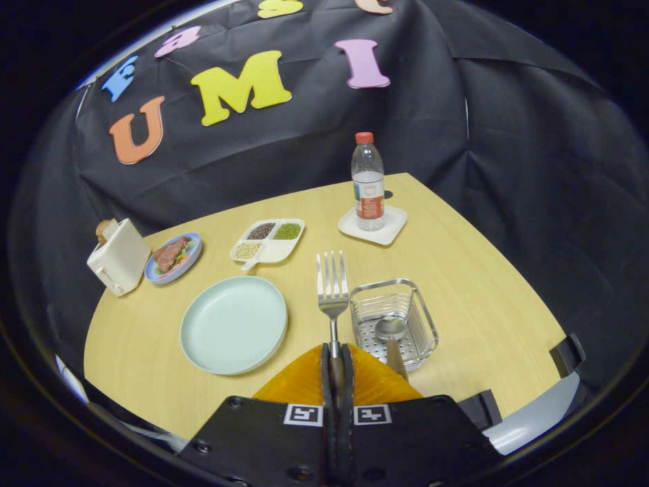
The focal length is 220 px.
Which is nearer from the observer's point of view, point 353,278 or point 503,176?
point 353,278

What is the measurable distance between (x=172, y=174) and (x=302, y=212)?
0.62 m

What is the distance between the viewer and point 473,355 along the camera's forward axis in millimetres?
200

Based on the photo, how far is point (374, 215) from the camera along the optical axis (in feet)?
1.46

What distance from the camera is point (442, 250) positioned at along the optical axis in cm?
39.3

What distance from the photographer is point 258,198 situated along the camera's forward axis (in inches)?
33.71

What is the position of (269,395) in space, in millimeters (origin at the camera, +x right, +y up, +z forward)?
(-27, -77, 73)

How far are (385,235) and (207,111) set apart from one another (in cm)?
81.7

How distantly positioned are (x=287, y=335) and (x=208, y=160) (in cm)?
78.4

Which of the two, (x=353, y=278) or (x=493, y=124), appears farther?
(x=493, y=124)

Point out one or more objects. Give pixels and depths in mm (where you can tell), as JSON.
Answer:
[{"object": "wire cutlery holder", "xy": [421, 320]}, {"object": "white coaster", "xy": [392, 223], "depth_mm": 480}, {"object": "metal fork", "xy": [331, 285]}, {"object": "water bottle", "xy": [368, 181]}, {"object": "pale green plate", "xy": [233, 323], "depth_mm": 325}, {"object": "toaster", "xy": [119, 256]}]

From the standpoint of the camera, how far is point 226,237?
1.942 feet

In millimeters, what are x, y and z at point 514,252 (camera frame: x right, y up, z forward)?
(757, -32, 643)

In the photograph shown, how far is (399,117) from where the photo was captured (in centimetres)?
70.4

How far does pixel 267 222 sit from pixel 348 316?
0.38 meters

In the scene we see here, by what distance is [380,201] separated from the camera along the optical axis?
1.404ft

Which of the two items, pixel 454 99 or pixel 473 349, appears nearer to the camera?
pixel 473 349

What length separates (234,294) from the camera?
14.88 inches
